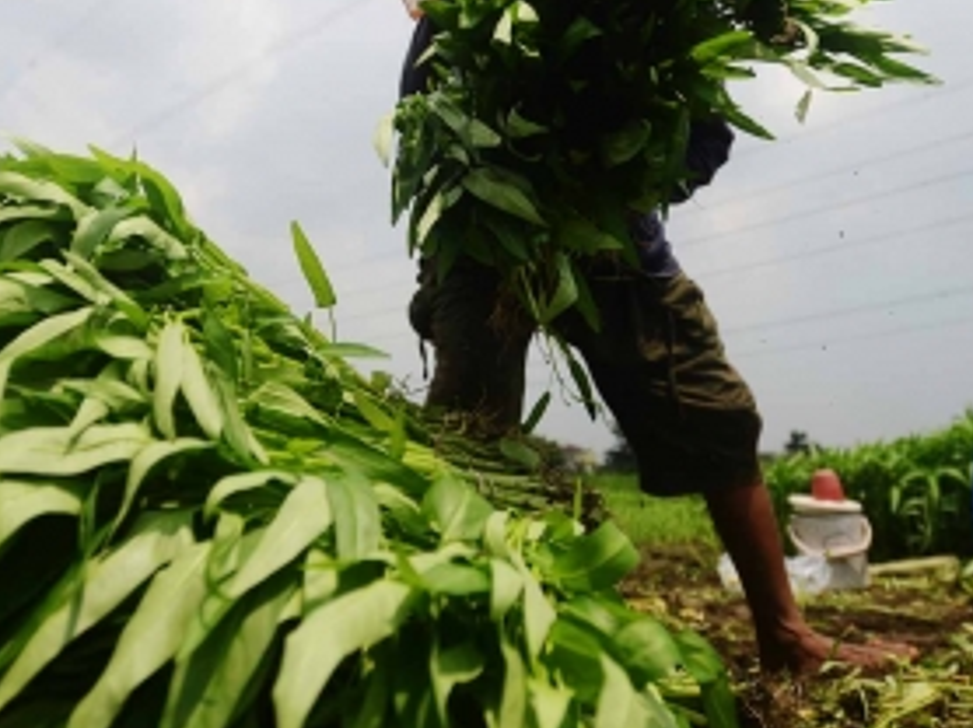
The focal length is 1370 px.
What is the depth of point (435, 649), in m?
1.114
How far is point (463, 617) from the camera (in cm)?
116.4
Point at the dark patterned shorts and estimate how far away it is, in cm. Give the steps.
Pixel: (621, 365)
Edge pixels: (411, 309), (757, 421)
Size in the image = √((757 - 411)² + (421 - 309)²) = 364 px
Real size ≈ 60.4 cm
Depth = focal length · real size / size in the image = 1370 · 60.4 / 364 = 227.3 cm
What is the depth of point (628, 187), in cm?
195.5
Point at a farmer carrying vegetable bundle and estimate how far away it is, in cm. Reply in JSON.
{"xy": [607, 113], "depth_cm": 192.0}
